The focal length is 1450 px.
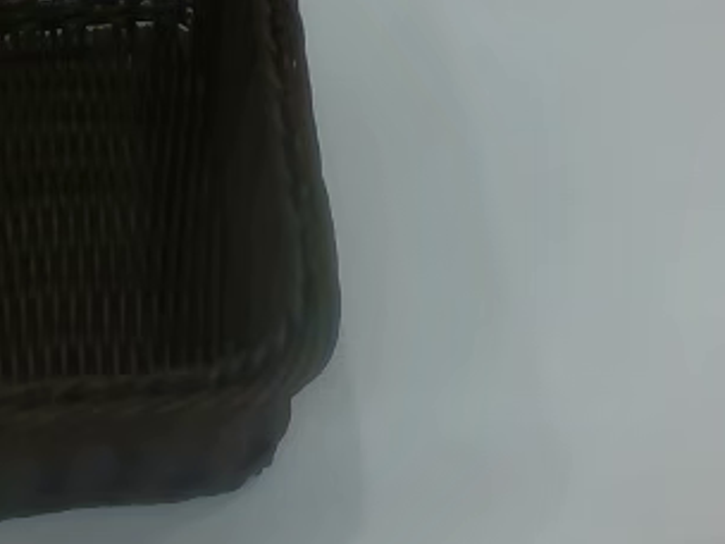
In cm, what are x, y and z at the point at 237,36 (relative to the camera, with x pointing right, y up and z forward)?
(-4.6, 8.7, 53.5)

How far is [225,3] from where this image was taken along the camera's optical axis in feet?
1.857

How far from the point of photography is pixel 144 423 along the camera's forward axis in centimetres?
38.8

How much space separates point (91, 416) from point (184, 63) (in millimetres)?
259

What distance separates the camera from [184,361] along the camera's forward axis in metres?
0.502

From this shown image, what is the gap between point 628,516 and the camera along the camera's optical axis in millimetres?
493

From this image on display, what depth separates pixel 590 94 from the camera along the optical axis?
0.633 metres

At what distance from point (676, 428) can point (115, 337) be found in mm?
196

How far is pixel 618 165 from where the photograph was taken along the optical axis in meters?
0.605

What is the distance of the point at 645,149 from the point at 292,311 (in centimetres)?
25.4

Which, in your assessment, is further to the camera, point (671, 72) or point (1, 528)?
point (671, 72)

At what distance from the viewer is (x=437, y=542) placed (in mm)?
481

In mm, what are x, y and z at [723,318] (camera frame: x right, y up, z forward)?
(131, -17, 553)

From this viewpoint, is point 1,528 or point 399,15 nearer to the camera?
point 1,528

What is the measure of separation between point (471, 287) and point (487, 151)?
7.6 cm

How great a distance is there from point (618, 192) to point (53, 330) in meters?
0.234

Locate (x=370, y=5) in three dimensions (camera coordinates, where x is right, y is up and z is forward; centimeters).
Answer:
(0.4, 12.1, 66.6)

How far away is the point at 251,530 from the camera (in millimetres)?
479

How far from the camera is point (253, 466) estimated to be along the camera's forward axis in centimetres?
47.2

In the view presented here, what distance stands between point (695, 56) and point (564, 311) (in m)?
0.163
